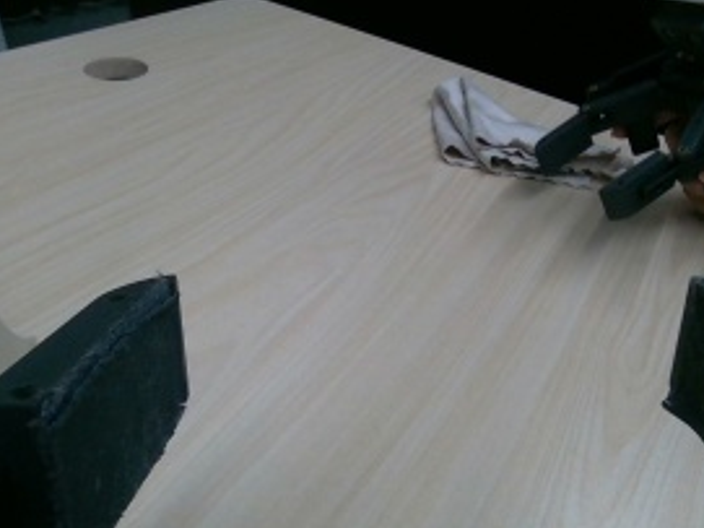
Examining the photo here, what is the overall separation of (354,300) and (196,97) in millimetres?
250

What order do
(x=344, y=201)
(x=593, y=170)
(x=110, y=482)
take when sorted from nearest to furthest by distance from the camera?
(x=110, y=482) → (x=344, y=201) → (x=593, y=170)

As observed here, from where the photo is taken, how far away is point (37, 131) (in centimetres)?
39.1

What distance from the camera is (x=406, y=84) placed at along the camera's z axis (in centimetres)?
51.4

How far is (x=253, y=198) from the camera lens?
0.355 m

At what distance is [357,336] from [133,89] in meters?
0.304

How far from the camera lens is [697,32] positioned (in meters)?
0.294

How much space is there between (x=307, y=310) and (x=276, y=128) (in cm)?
19.0

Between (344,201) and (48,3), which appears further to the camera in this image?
(48,3)

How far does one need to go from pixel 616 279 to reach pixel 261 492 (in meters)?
0.236

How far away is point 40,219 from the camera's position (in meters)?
0.320

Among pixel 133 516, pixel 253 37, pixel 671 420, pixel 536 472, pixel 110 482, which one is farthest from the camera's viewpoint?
pixel 253 37

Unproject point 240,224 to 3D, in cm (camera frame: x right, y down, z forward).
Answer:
(-6.5, -2.3, 33.4)

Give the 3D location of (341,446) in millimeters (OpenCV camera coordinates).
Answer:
(-4, 74, 229)

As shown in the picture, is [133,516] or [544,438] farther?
[544,438]

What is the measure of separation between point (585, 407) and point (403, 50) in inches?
17.14

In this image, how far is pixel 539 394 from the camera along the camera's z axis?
0.258 meters

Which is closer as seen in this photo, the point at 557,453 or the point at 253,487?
the point at 253,487

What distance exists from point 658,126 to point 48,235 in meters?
0.386

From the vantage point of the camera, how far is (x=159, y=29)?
21.85 inches

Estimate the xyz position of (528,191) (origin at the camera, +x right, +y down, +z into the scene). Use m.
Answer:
(0.125, -0.052, 0.394)

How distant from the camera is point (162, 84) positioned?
18.23 inches

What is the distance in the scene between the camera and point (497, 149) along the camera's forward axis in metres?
0.405
